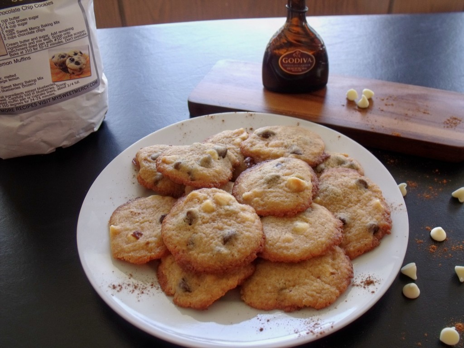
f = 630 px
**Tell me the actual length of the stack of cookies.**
It's about 19.6 cm long.

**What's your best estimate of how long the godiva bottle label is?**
It's about 3.4 cm long.

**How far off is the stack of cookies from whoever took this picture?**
The camera is 43.1 cm from the stack of cookies.

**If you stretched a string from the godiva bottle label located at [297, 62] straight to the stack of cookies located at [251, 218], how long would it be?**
Around 21.3 cm.

